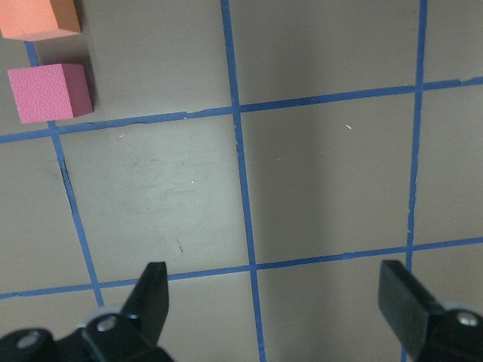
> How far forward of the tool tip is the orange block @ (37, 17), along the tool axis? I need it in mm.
Roughly 247 millimeters
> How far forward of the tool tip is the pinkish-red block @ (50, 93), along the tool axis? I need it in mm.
Roughly 246 millimeters
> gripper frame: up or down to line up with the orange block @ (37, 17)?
Up
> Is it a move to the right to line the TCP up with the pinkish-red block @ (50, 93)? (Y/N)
N
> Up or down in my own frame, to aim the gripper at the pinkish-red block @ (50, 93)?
Up
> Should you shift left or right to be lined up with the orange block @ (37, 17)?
Left
